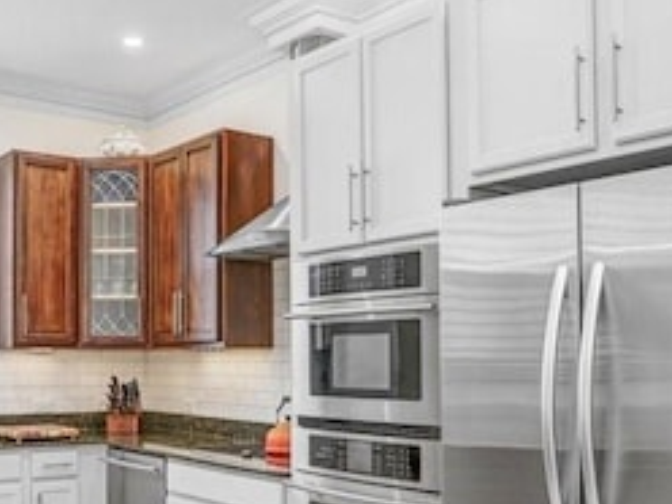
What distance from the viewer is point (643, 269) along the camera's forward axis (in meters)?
2.29

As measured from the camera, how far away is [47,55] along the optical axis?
5.02 metres

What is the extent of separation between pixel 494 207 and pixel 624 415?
70 centimetres

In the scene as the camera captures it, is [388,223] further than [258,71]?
No

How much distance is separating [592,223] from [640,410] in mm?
492

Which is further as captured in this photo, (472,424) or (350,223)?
(350,223)

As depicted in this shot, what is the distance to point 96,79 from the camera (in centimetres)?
545

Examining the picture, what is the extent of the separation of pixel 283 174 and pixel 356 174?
1495 millimetres

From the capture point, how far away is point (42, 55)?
5.02 meters

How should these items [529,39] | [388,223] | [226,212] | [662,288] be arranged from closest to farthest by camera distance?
[662,288]
[529,39]
[388,223]
[226,212]

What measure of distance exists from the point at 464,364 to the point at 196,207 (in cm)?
246

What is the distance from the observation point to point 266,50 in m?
4.88

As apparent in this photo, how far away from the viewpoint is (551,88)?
2681mm

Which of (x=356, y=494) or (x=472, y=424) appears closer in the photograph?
(x=472, y=424)

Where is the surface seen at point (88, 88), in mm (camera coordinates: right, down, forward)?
(-1532, -996, 5592)

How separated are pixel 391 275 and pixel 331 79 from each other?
0.84m

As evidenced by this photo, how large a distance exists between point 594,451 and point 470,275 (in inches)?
25.1

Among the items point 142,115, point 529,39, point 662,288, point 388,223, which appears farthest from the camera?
point 142,115

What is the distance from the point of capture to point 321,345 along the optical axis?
11.2 feet

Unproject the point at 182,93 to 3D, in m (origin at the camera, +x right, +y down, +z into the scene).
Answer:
(-0.94, -0.95, 5.55)

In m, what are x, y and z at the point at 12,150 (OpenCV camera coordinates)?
(-1.89, -0.59, 5.23)

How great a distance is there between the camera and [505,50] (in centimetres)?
282

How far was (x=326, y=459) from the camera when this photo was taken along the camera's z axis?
331cm
